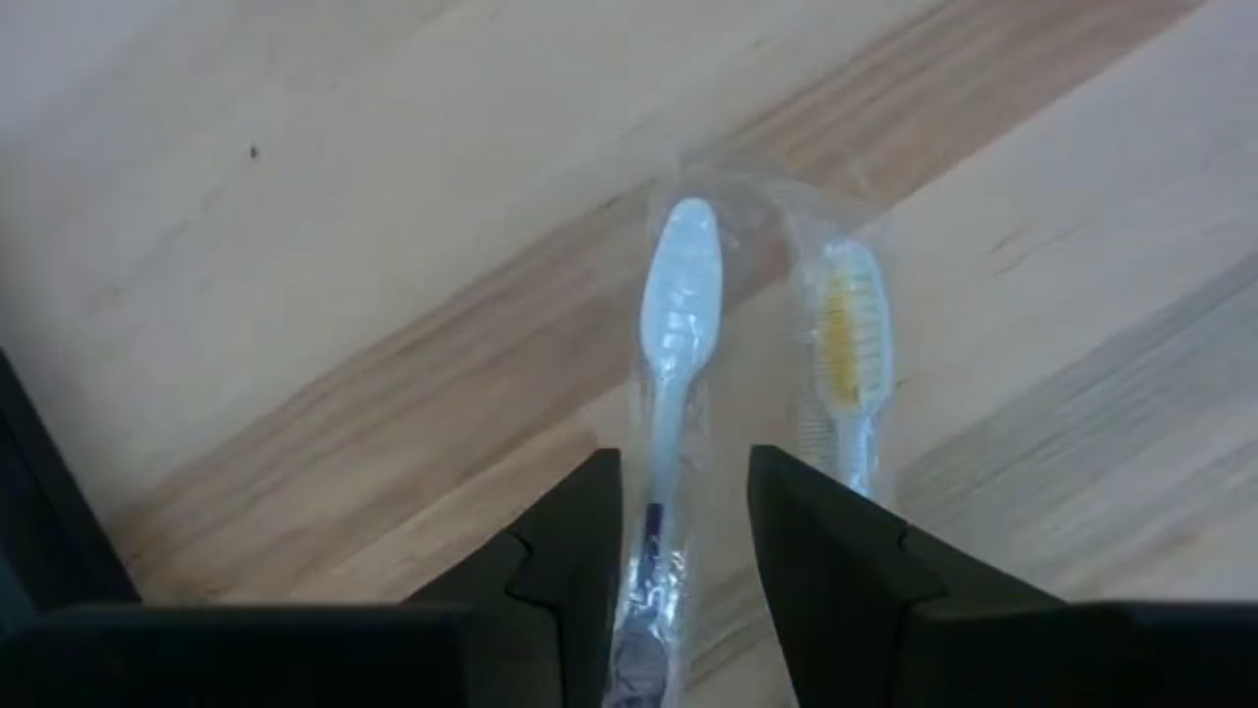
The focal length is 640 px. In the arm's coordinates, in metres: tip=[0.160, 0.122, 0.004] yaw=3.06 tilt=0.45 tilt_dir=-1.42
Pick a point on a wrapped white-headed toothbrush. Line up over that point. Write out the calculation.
Wrapped white-headed toothbrush: at (679, 317)
Where the gripper would land: (694, 463)
Error right in the picture ≈ -0.002 m
Error up in the picture ≈ 0.028 m
Picture right, in the arm's axes = (cos(yaw), sin(yaw)) = (cos(3.06), sin(3.06)) = (-0.997, 0.082)
Picture up, in the arm's axes = (-sin(yaw), cos(yaw)) = (-0.082, -0.997)
Move = error right × picture right + error up × picture up = -0.002 × (-0.997, 0.082) + 0.028 × (-0.082, -0.997) = (0.000, -0.028) m
Goal = tip + move = (0.160, 0.122) + (0.000, -0.028) = (0.160, 0.094) m
Length of the move = √(0.000² + (-0.028)²) = 0.028 m
Lined up to begin with (within 0.02 m)? 0.028 ≥ 0.02, so no
